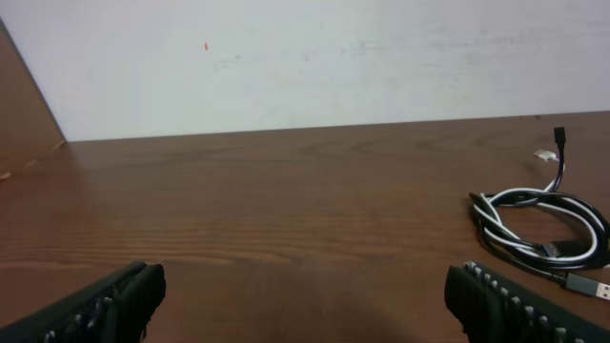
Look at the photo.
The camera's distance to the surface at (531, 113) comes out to fifty-nine centimetres.
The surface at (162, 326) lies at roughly twenty-seven centimetres from the camera.
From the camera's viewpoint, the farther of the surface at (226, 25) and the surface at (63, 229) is the surface at (226, 25).
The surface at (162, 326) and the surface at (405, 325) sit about twenty-one centimetres from each other.
